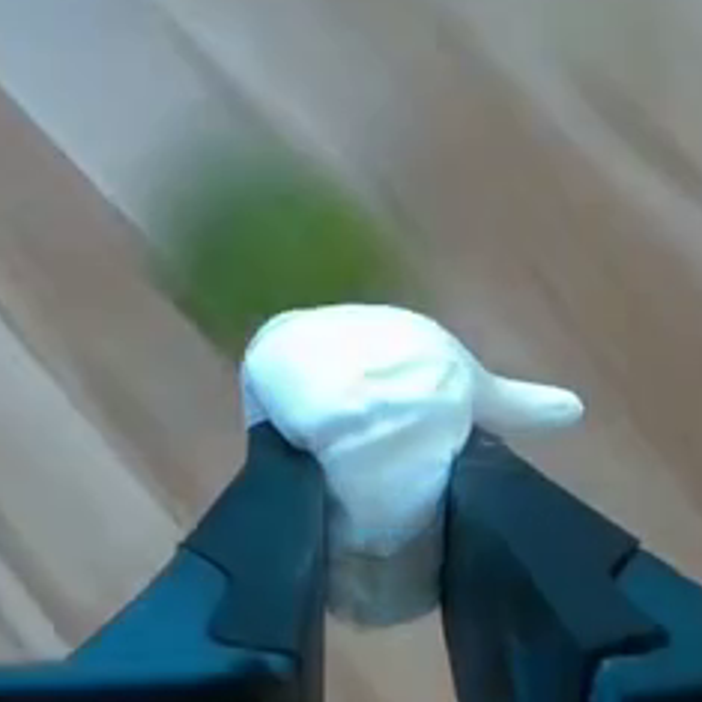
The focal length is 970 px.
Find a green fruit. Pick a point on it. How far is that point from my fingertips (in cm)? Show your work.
Where the fingertips would meet: at (404, 468), depth ≈ 10.9 cm
Green fruit: at (276, 246), depth ≈ 22.3 cm
Forward = object depth − fingertip depth = 22.3 − 10.9 = 11.4 cm
Right of the fingertips ≈ -1.8 cm
Down from the fingertips ≈ -3.1 cm
Straight-line distance = √(forward² + right² + down²) = √(11.4² + (-1.8)² + (-3.1)²) = 12.0 cm
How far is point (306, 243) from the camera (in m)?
0.221
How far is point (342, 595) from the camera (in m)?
0.095
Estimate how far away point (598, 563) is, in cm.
7.2
